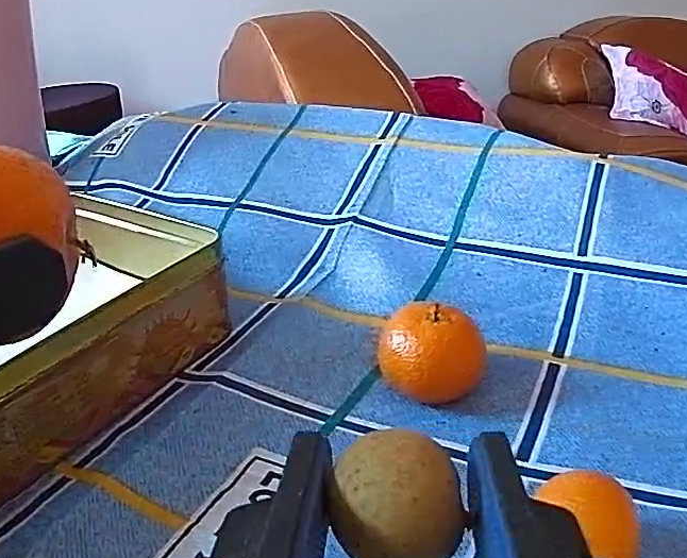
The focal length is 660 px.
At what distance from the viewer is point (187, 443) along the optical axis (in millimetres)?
250

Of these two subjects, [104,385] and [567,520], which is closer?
[567,520]

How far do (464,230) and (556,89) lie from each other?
88.60 inches

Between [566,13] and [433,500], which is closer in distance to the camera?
[433,500]

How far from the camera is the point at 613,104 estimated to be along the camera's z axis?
2.298 m

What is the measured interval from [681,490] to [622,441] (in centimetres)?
3.5

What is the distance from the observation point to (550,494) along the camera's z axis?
0.188 metres

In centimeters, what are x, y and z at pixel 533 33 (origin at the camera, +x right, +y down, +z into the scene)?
(81.6, -107.9, 263.0)

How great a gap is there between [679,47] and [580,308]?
2.747m

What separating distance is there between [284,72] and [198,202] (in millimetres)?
991

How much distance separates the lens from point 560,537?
0.283ft

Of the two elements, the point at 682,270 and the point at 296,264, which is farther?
the point at 296,264

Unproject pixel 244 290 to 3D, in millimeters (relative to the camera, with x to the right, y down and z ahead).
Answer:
(-57, 7, 374)

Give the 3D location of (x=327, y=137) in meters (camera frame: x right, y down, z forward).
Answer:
(-0.013, -0.103, 0.470)

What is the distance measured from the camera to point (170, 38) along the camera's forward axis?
238.9cm

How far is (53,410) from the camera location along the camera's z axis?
23.5cm

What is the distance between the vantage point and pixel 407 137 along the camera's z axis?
449 millimetres

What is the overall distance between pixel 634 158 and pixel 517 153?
7.7 centimetres

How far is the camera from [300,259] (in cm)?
39.4

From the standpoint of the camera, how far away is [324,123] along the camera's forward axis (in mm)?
480

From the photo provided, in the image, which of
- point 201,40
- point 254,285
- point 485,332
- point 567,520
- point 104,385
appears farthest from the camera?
point 201,40

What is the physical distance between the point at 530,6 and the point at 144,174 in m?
2.549

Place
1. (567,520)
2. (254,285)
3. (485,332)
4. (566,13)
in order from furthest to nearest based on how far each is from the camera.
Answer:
(566,13) > (254,285) > (485,332) > (567,520)
